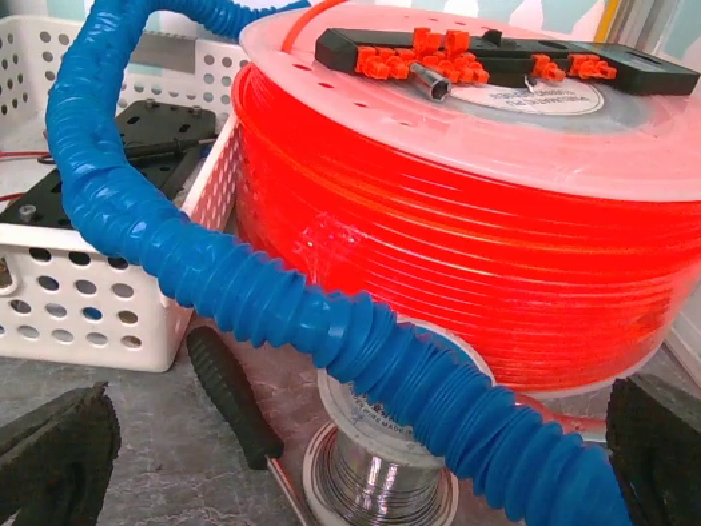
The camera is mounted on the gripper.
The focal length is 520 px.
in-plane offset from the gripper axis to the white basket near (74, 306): 0.112 meters left / 0.049 meters down
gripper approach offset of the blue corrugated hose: 0.016 meters
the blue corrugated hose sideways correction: 0.046 meters right
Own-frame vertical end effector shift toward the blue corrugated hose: down
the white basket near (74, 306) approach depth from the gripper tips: 0.100 meters
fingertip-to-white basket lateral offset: 0.112 meters left
